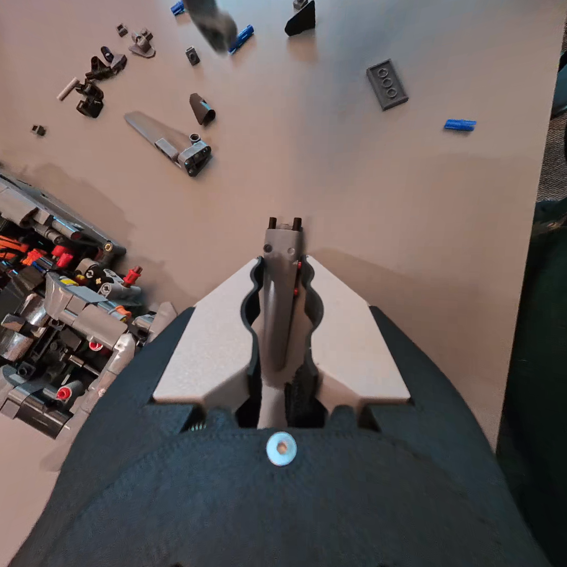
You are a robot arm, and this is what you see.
Tell me the distance between the long grey tapered lego panel near (280,294) and the blue pin near (459,125).
Answer:
14.8 cm
So how far away from us is the point at (382,116) in this picture?
Answer:
15.6 cm
So how far away from us is the dark grey plate near (387,84) in this picture?
Answer:
15.7 cm
